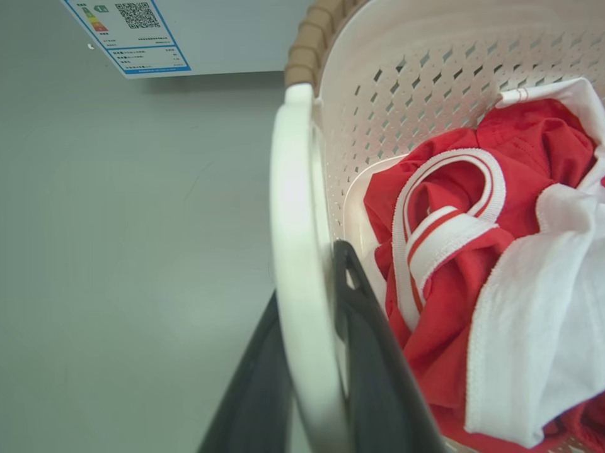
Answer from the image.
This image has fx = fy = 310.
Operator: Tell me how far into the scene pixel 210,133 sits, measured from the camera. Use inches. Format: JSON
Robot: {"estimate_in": 10.4}
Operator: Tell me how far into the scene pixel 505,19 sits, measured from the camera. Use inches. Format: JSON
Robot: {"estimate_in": 5.4}
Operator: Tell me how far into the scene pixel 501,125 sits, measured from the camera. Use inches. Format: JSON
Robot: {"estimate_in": 7.3}
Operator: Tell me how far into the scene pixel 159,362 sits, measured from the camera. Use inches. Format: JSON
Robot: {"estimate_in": 8.8}
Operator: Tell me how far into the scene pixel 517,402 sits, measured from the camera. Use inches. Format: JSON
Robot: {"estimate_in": 3.6}
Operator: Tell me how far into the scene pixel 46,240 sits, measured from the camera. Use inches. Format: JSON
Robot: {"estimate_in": 9.7}
